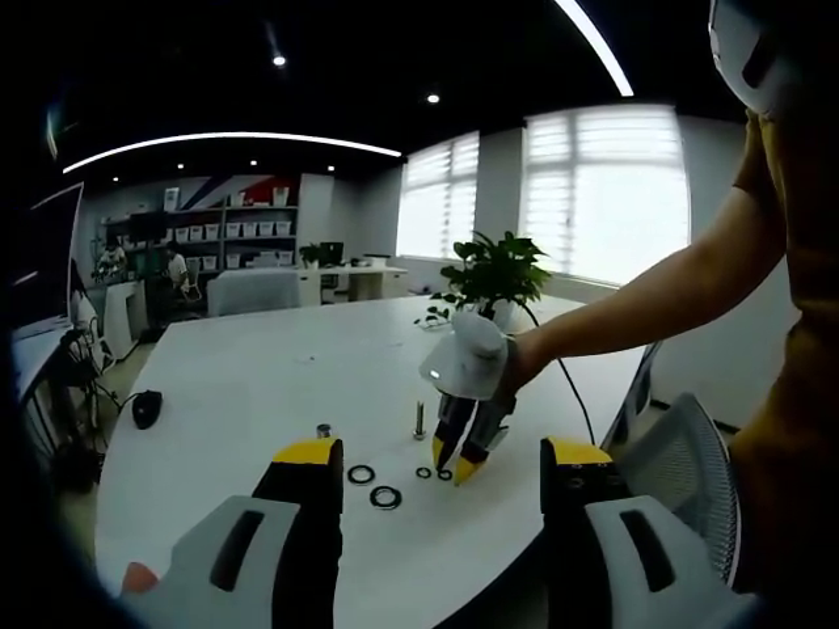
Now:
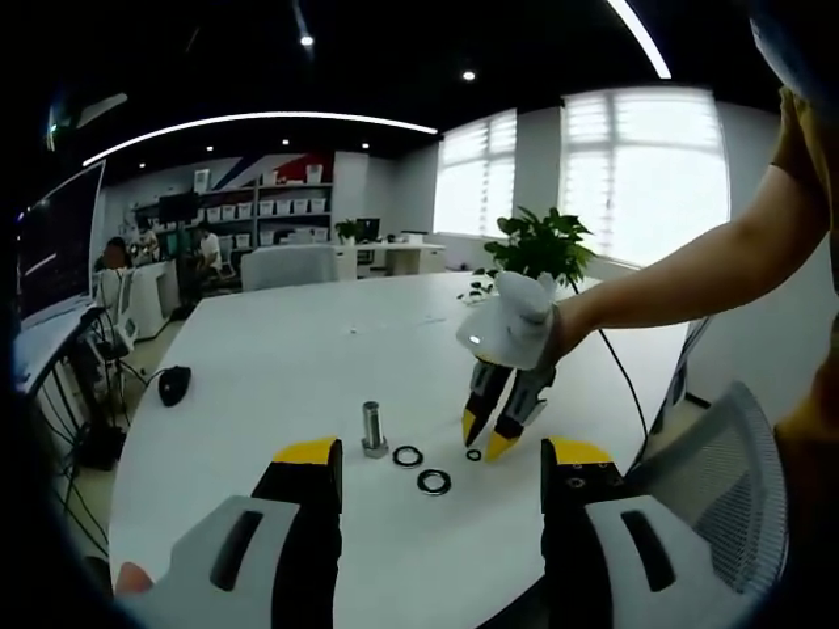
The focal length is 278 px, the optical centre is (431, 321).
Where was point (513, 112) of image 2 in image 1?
[476, 134]
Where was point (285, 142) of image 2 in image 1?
[253, 163]
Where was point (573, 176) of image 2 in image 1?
[534, 196]
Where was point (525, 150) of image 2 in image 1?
[486, 172]
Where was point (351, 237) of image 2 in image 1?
[315, 262]
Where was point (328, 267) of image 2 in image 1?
[291, 293]
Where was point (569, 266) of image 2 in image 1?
[525, 287]
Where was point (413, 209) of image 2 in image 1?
[376, 232]
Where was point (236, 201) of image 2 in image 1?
[204, 221]
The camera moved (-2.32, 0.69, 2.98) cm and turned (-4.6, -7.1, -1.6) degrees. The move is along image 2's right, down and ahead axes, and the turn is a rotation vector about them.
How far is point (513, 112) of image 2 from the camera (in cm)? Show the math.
Same point in image 1: (476, 134)
Lens distortion: too large to triangulate
Depth ≈ 275.6 cm
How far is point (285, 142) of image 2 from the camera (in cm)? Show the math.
Same point in image 1: (253, 163)
Lens distortion: too large to triangulate
Depth ≈ 399.7 cm
